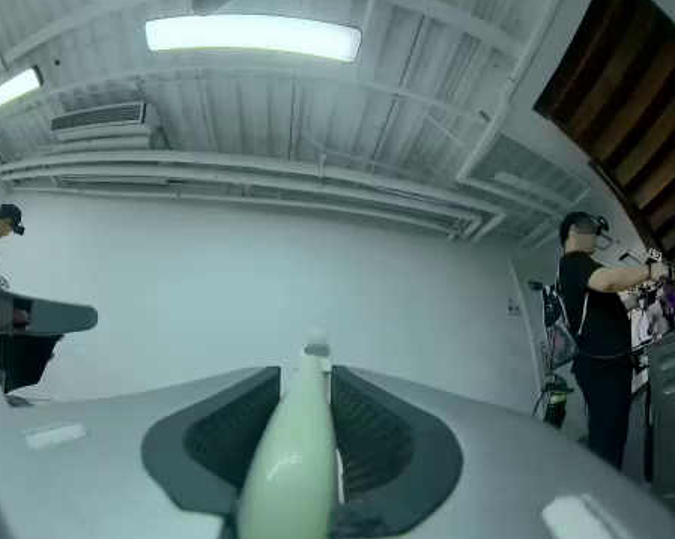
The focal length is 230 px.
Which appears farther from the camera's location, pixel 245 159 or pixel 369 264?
pixel 369 264

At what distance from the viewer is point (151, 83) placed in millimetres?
1013

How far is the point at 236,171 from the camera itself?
1558mm

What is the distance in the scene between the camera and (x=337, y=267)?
5.828ft

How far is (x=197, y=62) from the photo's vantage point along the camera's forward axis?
90.3cm

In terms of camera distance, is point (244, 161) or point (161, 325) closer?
point (161, 325)

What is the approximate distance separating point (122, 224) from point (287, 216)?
155.2 cm

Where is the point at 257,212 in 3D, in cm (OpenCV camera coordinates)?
(-69.6, -50.4, 186.5)

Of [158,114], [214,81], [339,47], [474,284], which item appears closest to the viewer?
[339,47]

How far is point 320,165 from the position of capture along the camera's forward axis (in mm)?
1522

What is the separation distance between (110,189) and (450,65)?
3.026 meters

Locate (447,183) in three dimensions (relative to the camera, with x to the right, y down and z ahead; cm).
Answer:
(98.8, -74.4, 186.3)

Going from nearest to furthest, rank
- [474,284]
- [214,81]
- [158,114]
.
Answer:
[214,81] < [158,114] < [474,284]

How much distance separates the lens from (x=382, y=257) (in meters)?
1.929

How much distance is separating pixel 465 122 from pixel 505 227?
1.526m

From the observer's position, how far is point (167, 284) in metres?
1.373

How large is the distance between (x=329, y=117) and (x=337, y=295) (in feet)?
4.283

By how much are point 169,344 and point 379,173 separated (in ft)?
6.793

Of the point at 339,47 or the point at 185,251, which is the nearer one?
the point at 339,47

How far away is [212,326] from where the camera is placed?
1.335 meters

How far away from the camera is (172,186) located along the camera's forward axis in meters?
1.666

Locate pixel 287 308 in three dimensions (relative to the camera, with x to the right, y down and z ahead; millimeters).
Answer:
(-339, 273, 1526)

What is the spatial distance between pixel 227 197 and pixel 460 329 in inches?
87.83
